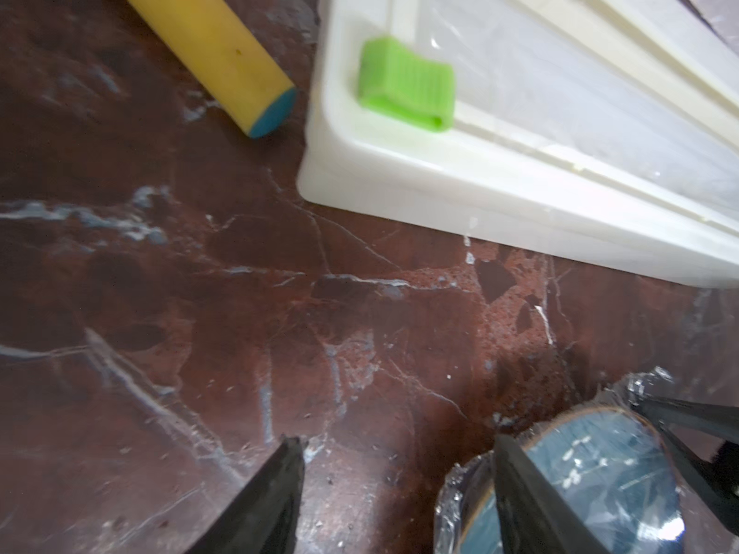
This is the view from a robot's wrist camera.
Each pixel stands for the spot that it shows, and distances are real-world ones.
How far is pixel (234, 507) from pixel (317, 526)?

10.2 centimetres

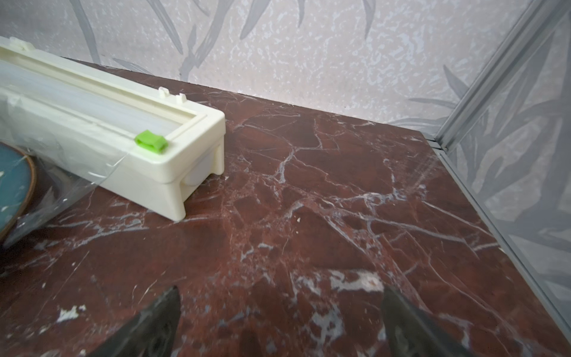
How far is pixel (474, 231) from pixel (354, 297)?

19.9 centimetres

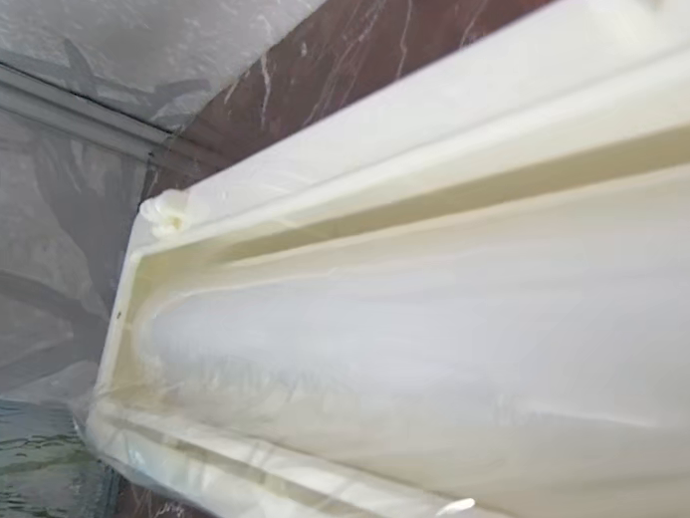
How far is pixel (116, 372) from pixel (79, 164)?

50.9 centimetres

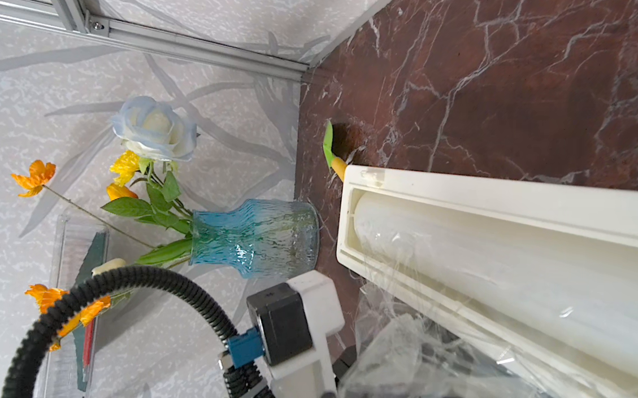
How far is pixel (227, 167) from pixel (572, 371)?

67.4 centimetres

